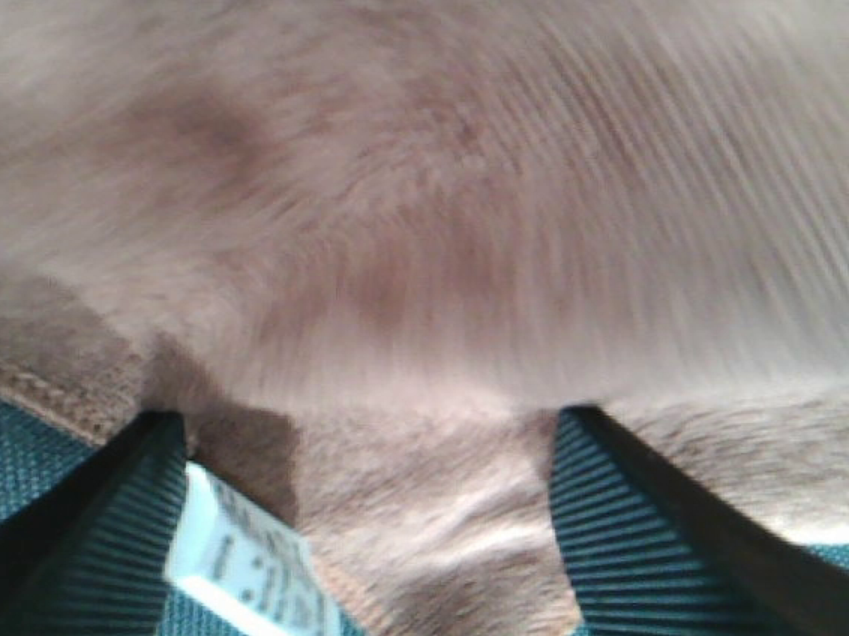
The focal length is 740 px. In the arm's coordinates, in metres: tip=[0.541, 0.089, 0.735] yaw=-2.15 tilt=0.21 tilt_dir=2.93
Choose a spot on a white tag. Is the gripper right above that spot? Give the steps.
White tag: pixel (249, 570)
Going straight down, the gripper lands at: (364, 449)
Error right in the image: about -0.018 m
Error up in the image: about -0.008 m
Image right, in the arm's axes = (cos(yaw), sin(yaw)) = (cos(-2.15), sin(-2.15)) = (-0.547, -0.837)
Image up, in the arm's axes = (-sin(yaw), cos(yaw)) = (0.837, -0.547)
Move = error right * image right + error up * image up = -0.018 * (-0.547, -0.837) + (-0.008) * (0.837, -0.547) = (0.003, 0.019) m
Goal = tip + move = (0.541, 0.089) + (0.003, 0.019) = (0.544, 0.108) m
Length of the move = sqrt(0.003^2 + 0.019^2) = 0.019 m
Lined up (within 0.02 m)? 0.019 < 0.02, so yes
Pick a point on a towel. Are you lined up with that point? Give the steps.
Towel: pixel (386, 212)
Going straight down, the gripper lands at: (364, 449)
Error right in the image: about 0.003 m
Error up in the image: about 0.044 m
Image right, in the arm's axes = (cos(yaw), sin(yaw)) = (cos(-2.15), sin(-2.15)) = (-0.547, -0.837)
Image up, in the arm's axes = (-sin(yaw), cos(yaw)) = (0.837, -0.547)
Move = error right * image right + error up * image up = 0.003 * (-0.547, -0.837) + 0.044 * (0.837, -0.547) = (0.035, -0.027) m
Goal = tip + move = (0.541, 0.089) + (0.035, -0.027) = (0.576, 0.062) m
Length of the move = sqrt(0.035^2 + (-0.027)^2) = 0.044 m
Lined up (within 0.02 m)? 0.044 >= 0.02, so no
